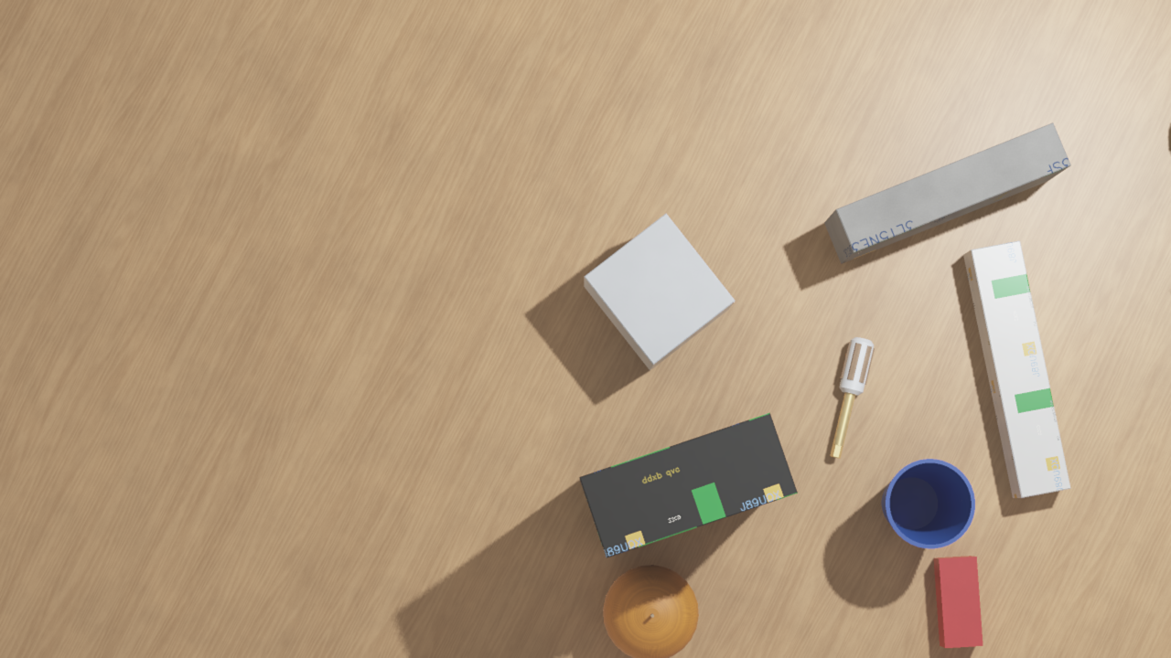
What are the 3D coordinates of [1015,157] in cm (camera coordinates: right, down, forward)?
(33.6, -13.4, 173.7)

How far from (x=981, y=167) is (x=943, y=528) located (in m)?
0.284

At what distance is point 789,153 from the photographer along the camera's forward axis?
5.982ft

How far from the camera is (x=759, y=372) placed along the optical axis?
181.0 cm

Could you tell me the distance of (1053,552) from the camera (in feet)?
5.902

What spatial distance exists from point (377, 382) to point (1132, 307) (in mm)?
618

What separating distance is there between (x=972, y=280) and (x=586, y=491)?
15.98 inches

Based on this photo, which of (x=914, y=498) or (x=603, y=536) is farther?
(x=914, y=498)

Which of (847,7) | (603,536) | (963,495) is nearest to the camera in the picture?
(603,536)

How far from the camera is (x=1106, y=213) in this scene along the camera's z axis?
182.0cm

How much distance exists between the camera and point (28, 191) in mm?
1820

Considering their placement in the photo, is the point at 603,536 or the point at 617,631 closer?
the point at 603,536

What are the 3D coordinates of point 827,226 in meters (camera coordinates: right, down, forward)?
(0.197, -0.084, 1.809)

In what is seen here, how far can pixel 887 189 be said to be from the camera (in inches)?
68.30

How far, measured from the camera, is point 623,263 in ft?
5.686

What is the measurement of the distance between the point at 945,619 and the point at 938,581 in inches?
1.25

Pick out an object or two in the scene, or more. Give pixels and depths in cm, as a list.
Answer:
- block (958, 601): 176.9 cm

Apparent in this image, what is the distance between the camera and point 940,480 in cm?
176.0
